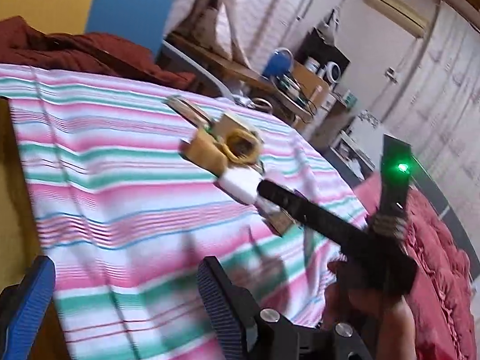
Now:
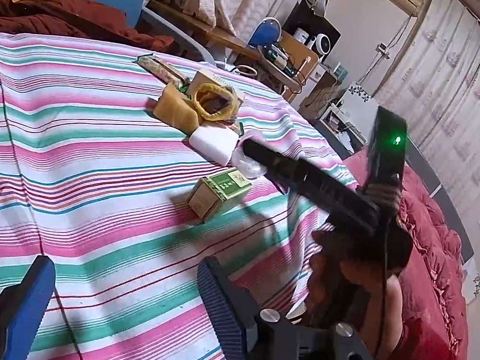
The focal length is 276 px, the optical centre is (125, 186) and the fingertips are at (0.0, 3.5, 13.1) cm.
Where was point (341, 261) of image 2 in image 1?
[350, 289]
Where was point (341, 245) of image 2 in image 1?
[355, 273]
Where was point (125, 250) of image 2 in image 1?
[173, 281]
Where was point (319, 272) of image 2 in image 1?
[332, 301]
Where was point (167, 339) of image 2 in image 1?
[210, 355]
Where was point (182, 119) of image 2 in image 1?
[212, 161]
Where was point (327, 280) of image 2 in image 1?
[340, 308]
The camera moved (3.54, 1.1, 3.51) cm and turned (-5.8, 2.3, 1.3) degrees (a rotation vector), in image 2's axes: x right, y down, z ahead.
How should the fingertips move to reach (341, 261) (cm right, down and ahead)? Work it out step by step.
Match in image 1: (350, 289)
Lens distortion: too large to triangulate
Estimated depth ≈ 14.6 cm
Right of the camera ≈ 15.4 cm
Down from the camera ≈ 5.4 cm
From the fingertips = (right, down, depth) - fingertips = (15.4, 5.4, 14.6) - (0.0, 3.5, 13.1) = (15.4, 1.9, 1.5) cm
If I closed now, would that point be between the fingertips? no
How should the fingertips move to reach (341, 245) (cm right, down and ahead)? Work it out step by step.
Match in image 1: (355, 273)
Lens distortion: too large to triangulate
Estimated depth ≈ 15.6 cm
Right of the camera ≈ 16.3 cm
Down from the camera ≈ 4.4 cm
From the fingertips = (right, down, depth) - fingertips = (16.3, 4.4, 15.6) - (0.0, 3.5, 13.1) = (16.3, 0.9, 2.5) cm
If I closed now, would that point be between the fingertips? no
